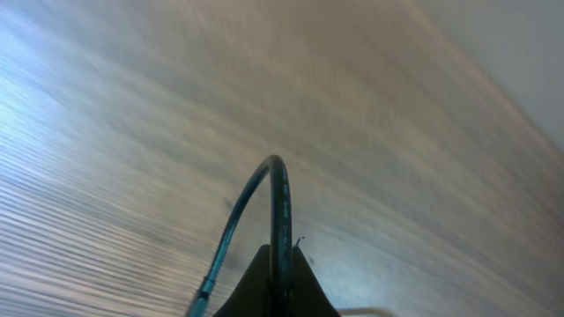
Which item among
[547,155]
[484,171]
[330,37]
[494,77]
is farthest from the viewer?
[547,155]

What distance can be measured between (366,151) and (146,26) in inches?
7.93

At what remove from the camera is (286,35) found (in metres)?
0.239

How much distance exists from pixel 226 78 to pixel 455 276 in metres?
0.309

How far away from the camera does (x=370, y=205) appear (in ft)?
0.856

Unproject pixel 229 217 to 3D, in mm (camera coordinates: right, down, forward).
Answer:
(-38, 41, 201)

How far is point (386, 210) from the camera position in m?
0.269

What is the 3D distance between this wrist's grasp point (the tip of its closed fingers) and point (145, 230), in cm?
11.8

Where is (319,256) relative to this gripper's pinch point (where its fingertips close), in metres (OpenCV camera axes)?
(0.030, 0.045, 0.136)

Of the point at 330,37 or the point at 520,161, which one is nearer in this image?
the point at 330,37

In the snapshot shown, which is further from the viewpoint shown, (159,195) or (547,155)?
(547,155)

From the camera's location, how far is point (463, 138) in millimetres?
336

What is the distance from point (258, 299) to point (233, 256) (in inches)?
5.82

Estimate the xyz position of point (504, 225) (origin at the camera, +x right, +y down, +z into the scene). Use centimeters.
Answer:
(28.1, 8.4, 35.9)

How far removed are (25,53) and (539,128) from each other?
1.955 feet

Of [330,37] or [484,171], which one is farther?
[484,171]

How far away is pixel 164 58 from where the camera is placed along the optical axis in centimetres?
19.3

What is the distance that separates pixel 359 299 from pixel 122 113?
234mm

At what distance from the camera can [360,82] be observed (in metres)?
0.271

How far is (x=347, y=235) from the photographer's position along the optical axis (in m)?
0.246

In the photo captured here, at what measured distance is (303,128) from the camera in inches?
9.34

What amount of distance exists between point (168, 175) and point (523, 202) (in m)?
0.452

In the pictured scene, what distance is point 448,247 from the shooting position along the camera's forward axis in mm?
305

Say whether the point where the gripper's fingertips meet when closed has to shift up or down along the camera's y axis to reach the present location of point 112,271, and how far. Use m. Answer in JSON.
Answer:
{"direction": "down", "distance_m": 0.032}

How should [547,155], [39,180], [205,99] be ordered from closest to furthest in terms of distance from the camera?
[39,180] < [205,99] < [547,155]

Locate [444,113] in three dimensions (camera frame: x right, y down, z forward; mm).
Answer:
(185, -53, 326)

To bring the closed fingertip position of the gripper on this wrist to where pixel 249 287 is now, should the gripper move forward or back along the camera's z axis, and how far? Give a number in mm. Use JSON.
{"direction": "back", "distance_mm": 30}
